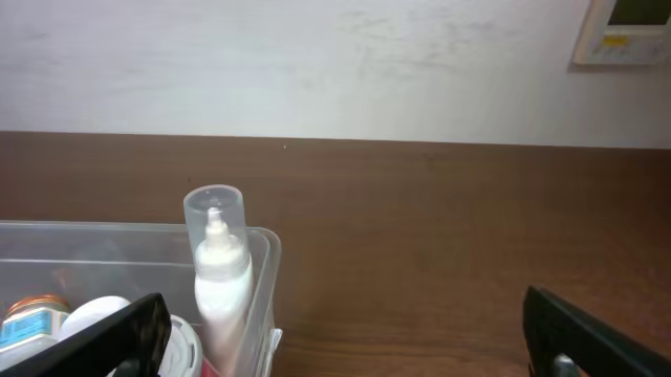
[INFO] the white bottle L-R distance from jaws: 0.059 meters left
[INFO] the container seen at column 80, row 261 offset left or right: 0.190 meters left
